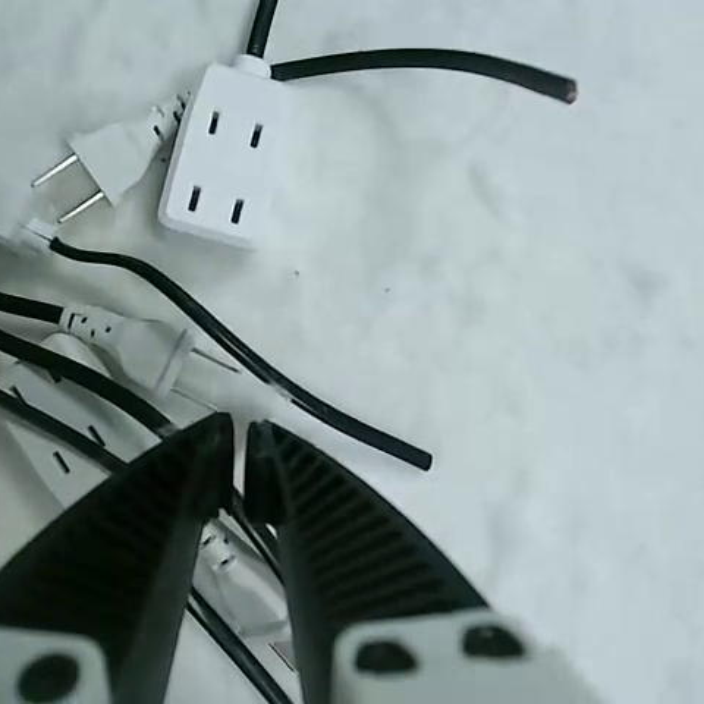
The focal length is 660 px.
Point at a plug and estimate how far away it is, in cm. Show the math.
Location: (216, 197)
Endpoints: (178, 134), (273, 158)
Span in pixels = sqrt((273 - 178)**2 + (158 - 134)**2) = 98 px
Actual span ~ 2.6 cm
Distance from the camera = focal length * actual span / span in pixels = 660 * 2.6 / 98 = 17.5 cm
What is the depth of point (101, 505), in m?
0.11
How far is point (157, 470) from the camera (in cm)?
11.7
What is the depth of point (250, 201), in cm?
17.7
